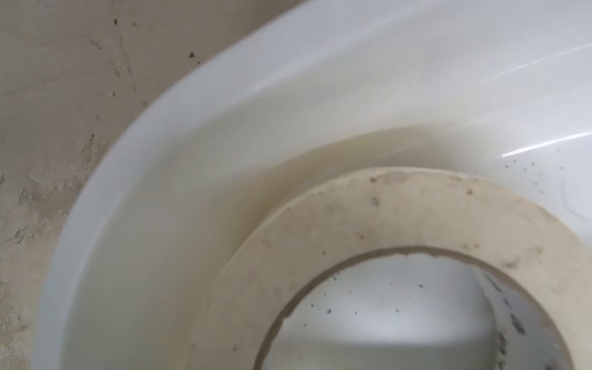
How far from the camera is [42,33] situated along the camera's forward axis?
0.20 m

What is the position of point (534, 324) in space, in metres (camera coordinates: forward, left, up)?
(0.092, -0.062, -0.034)

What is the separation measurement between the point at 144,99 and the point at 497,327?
17.3 cm

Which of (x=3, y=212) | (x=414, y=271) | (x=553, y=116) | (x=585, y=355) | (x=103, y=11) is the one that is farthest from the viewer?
(x=3, y=212)

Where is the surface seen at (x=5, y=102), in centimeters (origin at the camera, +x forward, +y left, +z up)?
(21.1, 16.4, 4.3)

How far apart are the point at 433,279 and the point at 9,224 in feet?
0.76

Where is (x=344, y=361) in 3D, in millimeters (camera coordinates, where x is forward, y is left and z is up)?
(142, -19, -65)

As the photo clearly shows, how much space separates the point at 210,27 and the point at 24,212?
0.15 metres

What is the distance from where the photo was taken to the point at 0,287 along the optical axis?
219mm

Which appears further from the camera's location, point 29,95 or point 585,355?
point 29,95

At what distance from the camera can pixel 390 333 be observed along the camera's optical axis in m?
0.14

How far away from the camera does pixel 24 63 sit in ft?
0.67

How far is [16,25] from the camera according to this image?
0.21 metres

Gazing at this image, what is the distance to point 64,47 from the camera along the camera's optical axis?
0.636 feet

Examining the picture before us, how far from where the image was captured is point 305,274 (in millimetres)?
84

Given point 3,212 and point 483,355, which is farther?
point 3,212

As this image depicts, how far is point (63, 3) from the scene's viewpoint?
0.634 feet

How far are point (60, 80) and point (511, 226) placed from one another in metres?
0.21

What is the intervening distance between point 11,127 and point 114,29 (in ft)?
0.29

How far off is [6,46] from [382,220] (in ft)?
0.77

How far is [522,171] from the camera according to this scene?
0.388ft

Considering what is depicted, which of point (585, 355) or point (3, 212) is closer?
point (585, 355)

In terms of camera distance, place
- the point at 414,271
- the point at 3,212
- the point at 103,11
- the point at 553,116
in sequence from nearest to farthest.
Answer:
the point at 553,116 → the point at 414,271 → the point at 103,11 → the point at 3,212
